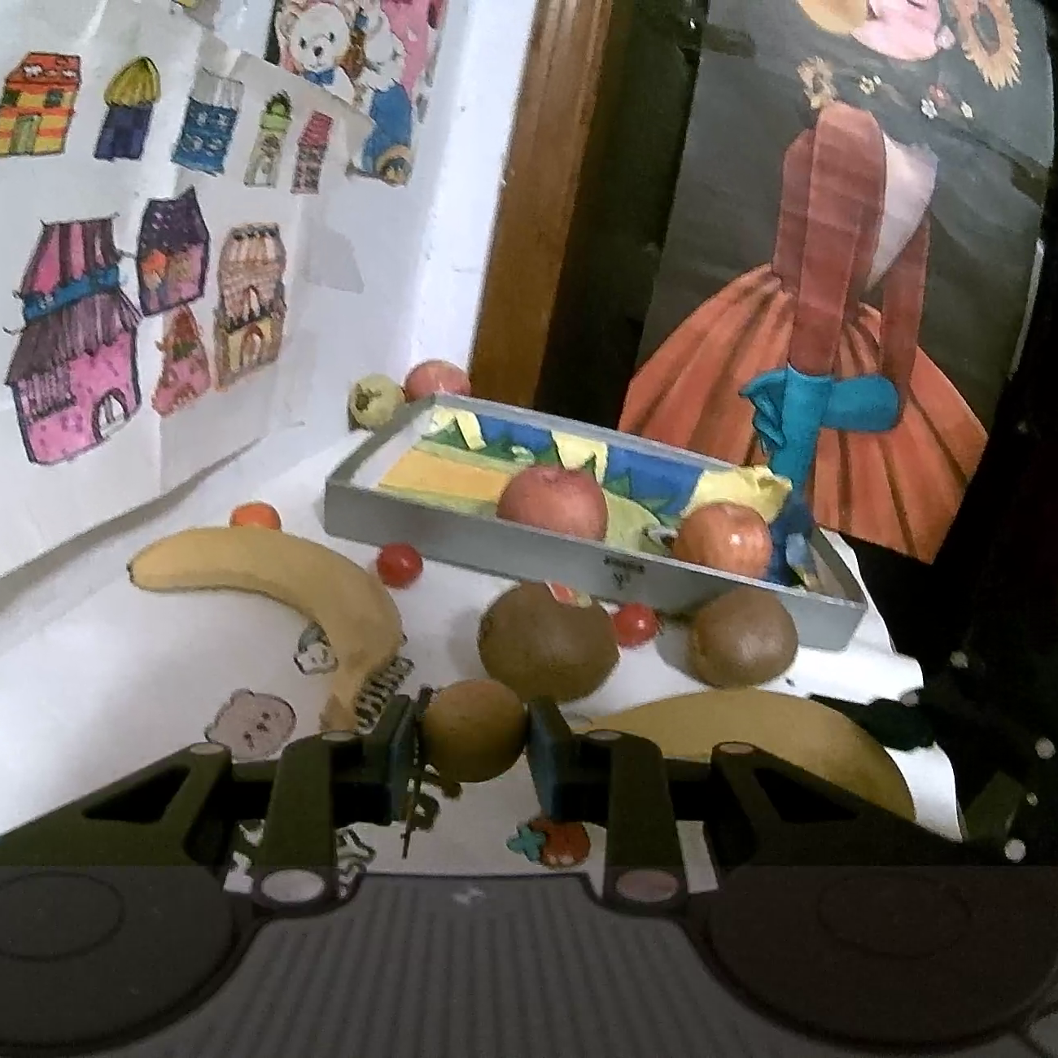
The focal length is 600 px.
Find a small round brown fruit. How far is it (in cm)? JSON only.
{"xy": [475, 730], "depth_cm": 13.6}
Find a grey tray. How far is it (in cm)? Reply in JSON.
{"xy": [465, 534], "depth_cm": 35.3}
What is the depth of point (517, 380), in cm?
64.3
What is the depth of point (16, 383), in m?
0.196
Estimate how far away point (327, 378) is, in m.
0.489
